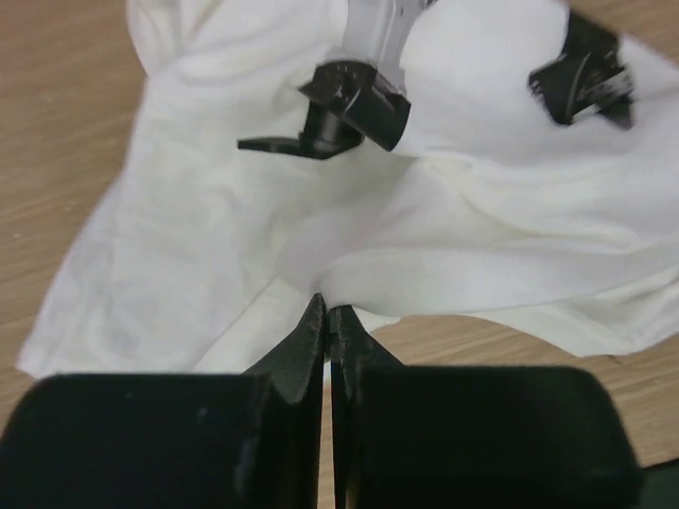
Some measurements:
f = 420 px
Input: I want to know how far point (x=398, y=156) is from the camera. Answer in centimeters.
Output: 26.8
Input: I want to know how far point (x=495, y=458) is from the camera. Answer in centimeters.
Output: 3.0
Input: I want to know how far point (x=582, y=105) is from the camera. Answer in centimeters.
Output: 26.4
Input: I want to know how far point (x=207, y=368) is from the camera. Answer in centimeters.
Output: 29.9
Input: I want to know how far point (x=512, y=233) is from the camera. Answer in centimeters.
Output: 25.6
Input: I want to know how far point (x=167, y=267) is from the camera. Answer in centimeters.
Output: 29.1
